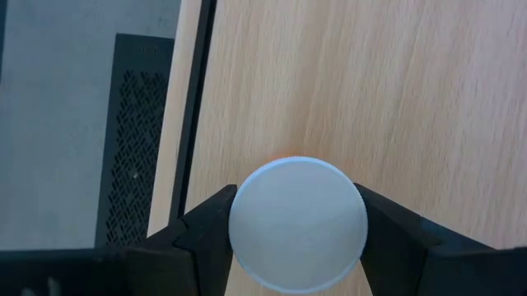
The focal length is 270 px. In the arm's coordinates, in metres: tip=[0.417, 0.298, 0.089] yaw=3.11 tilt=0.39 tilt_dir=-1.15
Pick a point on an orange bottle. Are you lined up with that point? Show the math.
Orange bottle: pixel (296, 213)
Spot straight below the gripper: (290, 196)
Offset right in the image ≈ 0.004 m
Offset up in the image ≈ -0.001 m
Image right, in the arm's axes = (cos(yaw), sin(yaw)) = (cos(3.11), sin(3.11)) = (-1.000, 0.032)
Image up, in the arm's axes = (-sin(yaw), cos(yaw)) = (-0.032, -1.000)
Move = offset right * image right + offset up * image up = 0.004 * (-1.000, 0.032) + (-0.001) * (-0.032, -1.000) = (-0.004, 0.001) m
Goal = tip + move = (0.417, 0.298) + (-0.004, 0.001) = (0.413, 0.299) m
Length of the move = sqrt((-0.004)^2 + 0.001^2) = 0.004 m
Lined up (within 0.02 m)? 0.004 < 0.02, so yes
